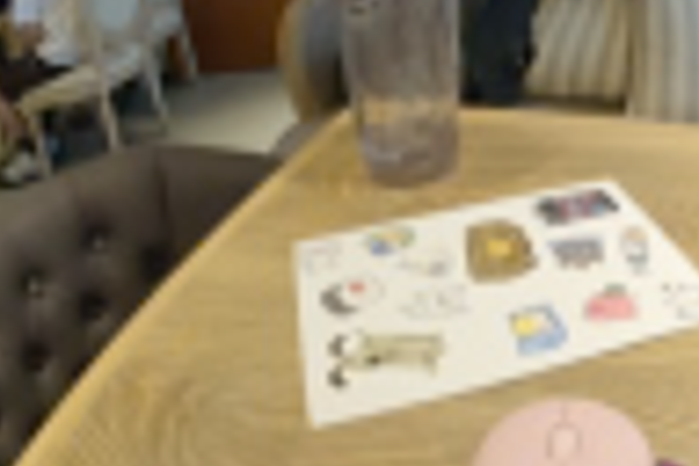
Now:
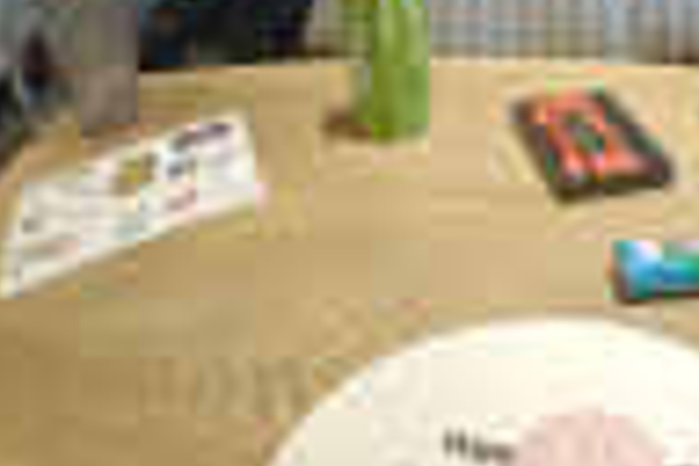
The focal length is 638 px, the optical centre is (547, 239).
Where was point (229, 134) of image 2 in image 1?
[618, 211]
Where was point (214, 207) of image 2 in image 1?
[667, 320]
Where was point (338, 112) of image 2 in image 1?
out of view
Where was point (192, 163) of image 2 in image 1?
[591, 247]
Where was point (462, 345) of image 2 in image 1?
out of view
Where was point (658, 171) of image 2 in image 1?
out of view
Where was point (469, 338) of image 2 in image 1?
out of view
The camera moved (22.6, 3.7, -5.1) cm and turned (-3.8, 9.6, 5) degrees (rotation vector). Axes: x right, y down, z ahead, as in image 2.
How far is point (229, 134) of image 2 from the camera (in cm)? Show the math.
Same point in image 1: (618, 211)
Lens distortion: too large to triangulate
Estimated depth: about 45.7 cm
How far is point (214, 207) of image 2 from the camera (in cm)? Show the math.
Same point in image 1: (667, 320)
Lens distortion: too large to triangulate
Estimated depth: about 37.8 cm
